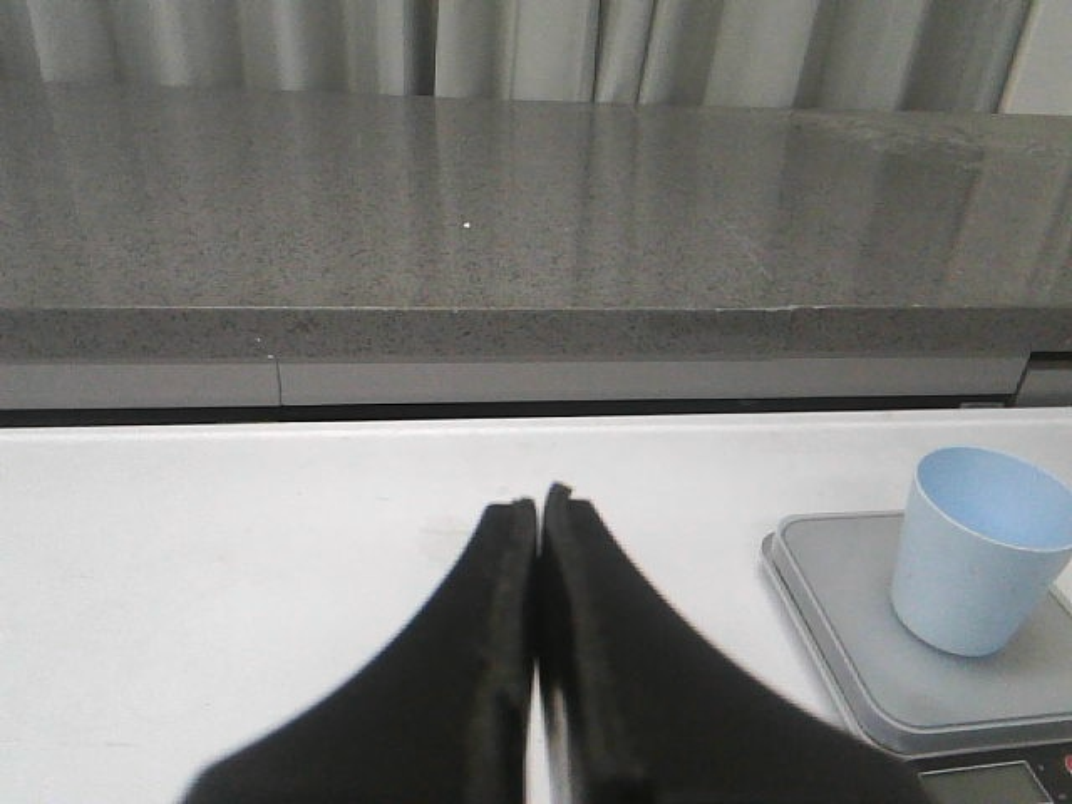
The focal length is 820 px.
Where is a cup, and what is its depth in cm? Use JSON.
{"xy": [984, 548], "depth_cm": 36.4}
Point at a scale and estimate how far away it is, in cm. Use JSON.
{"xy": [980, 724], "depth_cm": 37.5}
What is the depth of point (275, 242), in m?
0.656
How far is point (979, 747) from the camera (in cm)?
37.9
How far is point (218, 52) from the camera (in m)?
1.085
